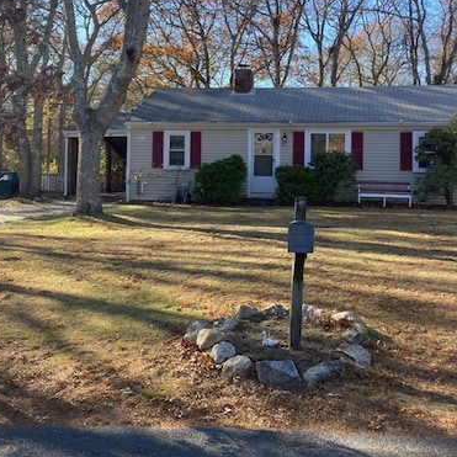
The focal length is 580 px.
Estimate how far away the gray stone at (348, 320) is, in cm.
460.2
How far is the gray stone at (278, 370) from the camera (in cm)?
375.0
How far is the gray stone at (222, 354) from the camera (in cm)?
402.0
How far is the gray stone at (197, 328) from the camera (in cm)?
455.5
